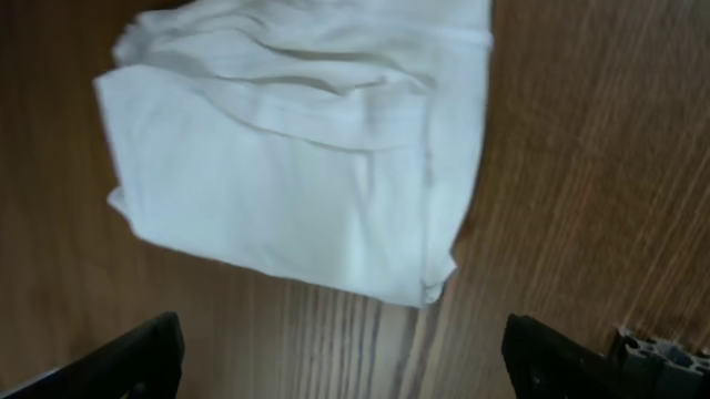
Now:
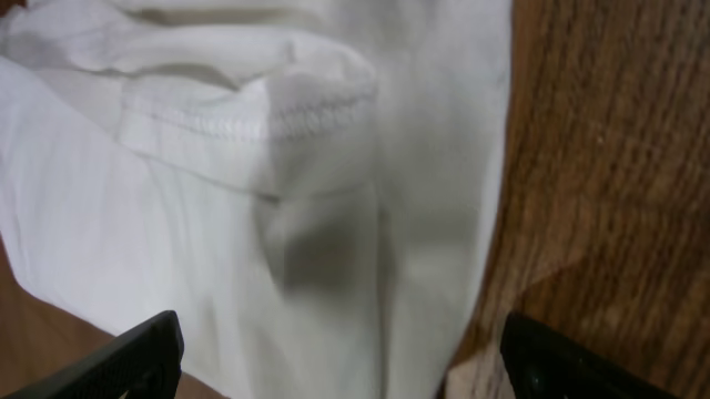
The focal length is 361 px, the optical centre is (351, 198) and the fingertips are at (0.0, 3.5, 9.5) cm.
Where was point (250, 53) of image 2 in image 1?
[356, 77]
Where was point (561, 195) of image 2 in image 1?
[510, 147]
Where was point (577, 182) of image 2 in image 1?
[516, 141]
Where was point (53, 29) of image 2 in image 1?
[200, 51]
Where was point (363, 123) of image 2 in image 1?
[421, 114]
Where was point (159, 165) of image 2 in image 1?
[276, 135]
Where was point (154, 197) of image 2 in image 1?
[264, 155]
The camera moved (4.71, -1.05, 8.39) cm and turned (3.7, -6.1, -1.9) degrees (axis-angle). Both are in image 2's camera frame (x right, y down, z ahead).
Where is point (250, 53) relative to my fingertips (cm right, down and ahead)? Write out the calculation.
Same point in image 1: (356, 77)
Lens distortion: small
With the camera's turn undone = (356, 77) rotated by (-3.7, 6.1, 1.9) degrees = (398, 102)
Disparity in x = 398 - 250 = 148 px
Pixels from centre = 398 - 351 = 47 px
Depth = (focal length · move right - pixels from centre · move ahead) / disparity = (361 · 4.71 - 47 · 8.39) / 148 = (1700.31 - 394.33) / 148 = 1305.98 / 148 = 8.8 cm
Right of the camera = (x - centre x) · depth / focal length = (250 - 351) · 8.8 / 361 = -2.5 cm
Down from the camera = (y - centre y) · depth / focal length = (53 - 198) · 8.8 / 361 = -3.5 cm
Offset = (right, down, depth) - fingertips = (-2.5, -3.5, 8.8) - (0.0, 3.5, 9.5) = (-2.5, -7.0, -0.7) cm
Is that point where the fingertips would close? no
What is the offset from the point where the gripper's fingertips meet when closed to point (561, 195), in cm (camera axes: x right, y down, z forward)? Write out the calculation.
Same point in image 1: (510, 147)
Lens distortion: small, but the parallax is too slight for a reliable depth
Depth by eye ≈ 8.3 cm
Right of the camera = (x - centre x) · depth / focal length = (561 - 351) · 8.3 / 361 = 4.8 cm
Down from the camera = (y - centre y) · depth / focal length = (195 - 198) · 8.3 / 361 = -0.1 cm
Offset = (right, down, depth) - fingertips = (4.8, -0.1, 8.3) - (0.0, 3.5, 9.5) = (4.8, -3.6, -1.2) cm
Is that point where the fingertips would close? no
